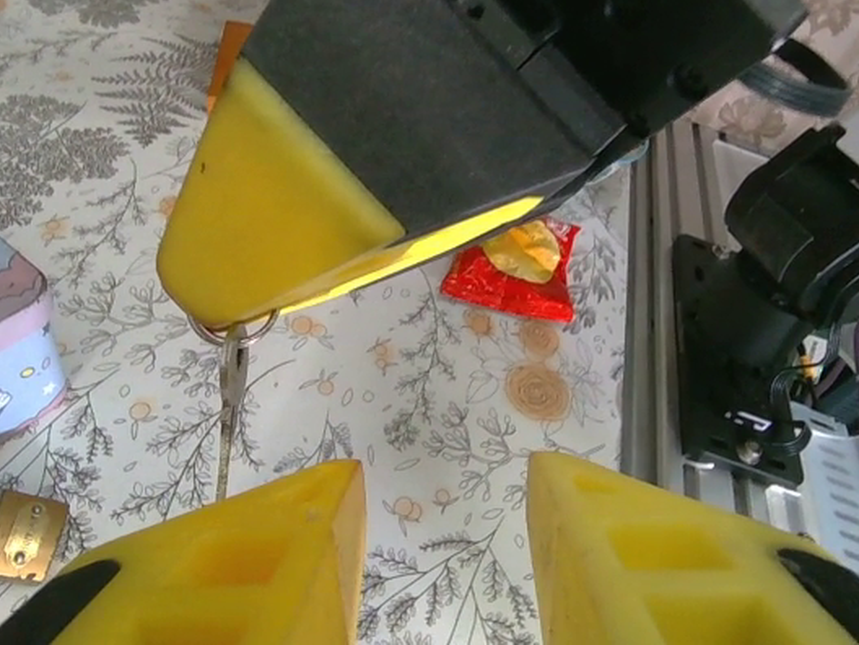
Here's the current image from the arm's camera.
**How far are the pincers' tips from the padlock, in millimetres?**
Distance from the fingertips to the padlock: 223 millimetres.

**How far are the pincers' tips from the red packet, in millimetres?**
Distance from the fingertips to the red packet: 310 millimetres.

